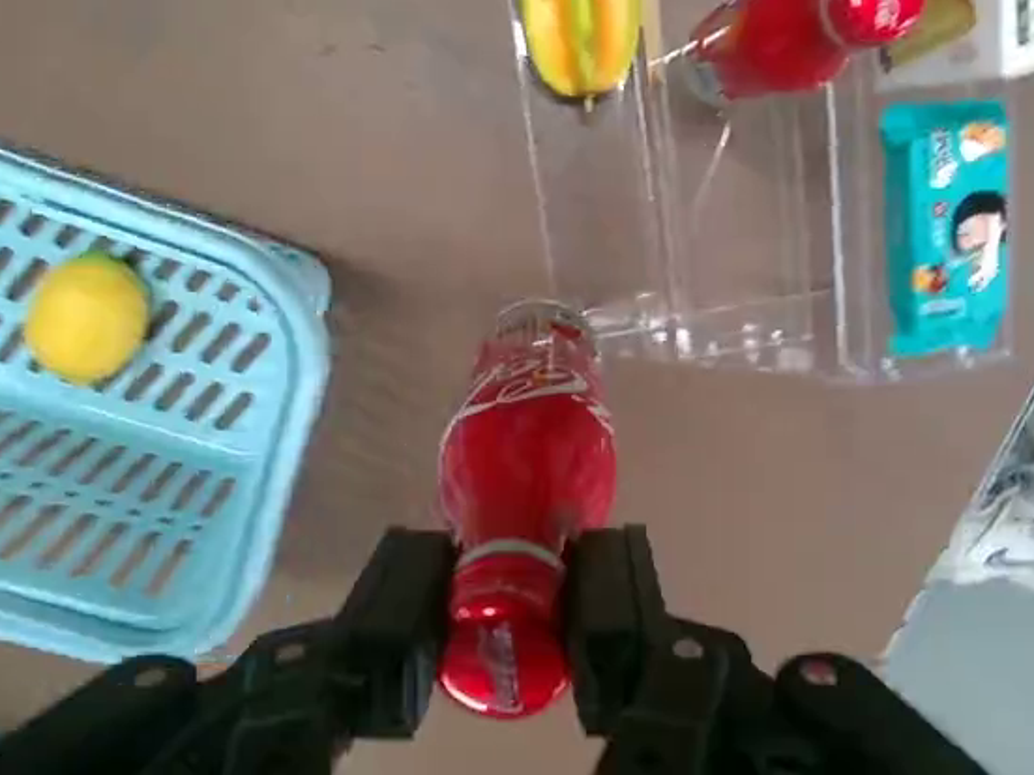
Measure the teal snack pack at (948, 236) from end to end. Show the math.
Actual size ≈ 11.8 cm
Endpoints: (944, 104), (953, 349)
Size in the image = sqrt((953 - 944)^2 + (349 - 104)^2) = 245 px
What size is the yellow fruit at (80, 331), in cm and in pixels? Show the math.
Actual size ≈ 8.0 cm
Endpoints: (56, 373), (119, 263)
Size in the image = sqrt((119 - 56)^2 + (373 - 263)^2) = 127 px
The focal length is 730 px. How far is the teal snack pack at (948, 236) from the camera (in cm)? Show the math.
Depth = focal length * actual size / size in the image = 730 * 11.8 / 245 = 35.2 cm
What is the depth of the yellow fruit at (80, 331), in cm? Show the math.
Depth = focal length * actual size / size in the image = 730 * 8.0 / 127 = 46.0 cm
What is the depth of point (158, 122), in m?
0.471
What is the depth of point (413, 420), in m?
0.535
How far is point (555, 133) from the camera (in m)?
0.492
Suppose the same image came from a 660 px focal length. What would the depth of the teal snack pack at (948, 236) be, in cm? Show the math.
Depth = focal length * actual size / size in the image = 660 * 11.8 / 245 = 31.8 cm
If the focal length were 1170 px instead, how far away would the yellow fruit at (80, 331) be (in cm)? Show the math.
Depth = focal length * actual size / size in the image = 1170 * 8.0 / 127 = 73.7 cm
